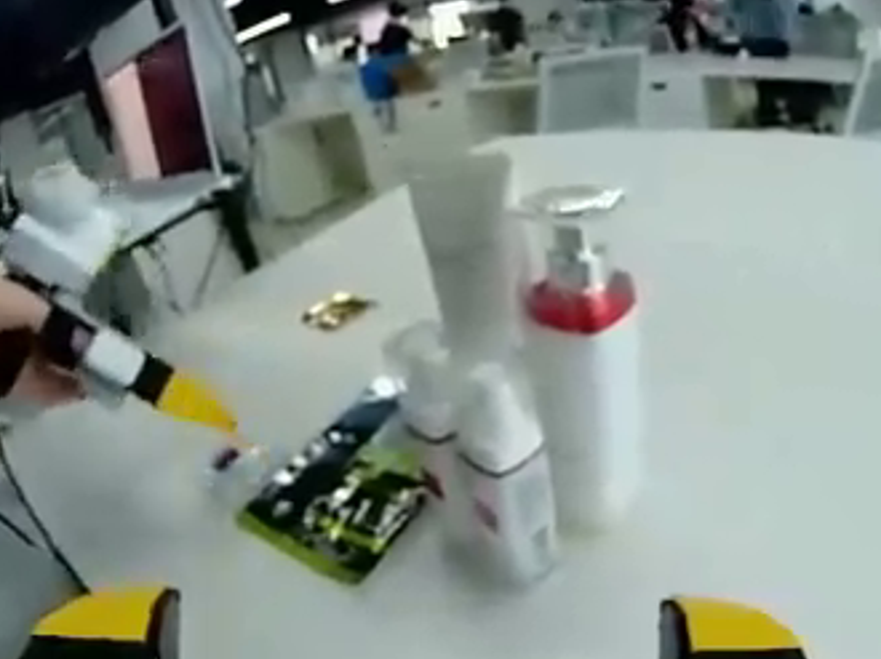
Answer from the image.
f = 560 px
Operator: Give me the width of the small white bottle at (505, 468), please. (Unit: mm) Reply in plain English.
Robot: About 34 mm.
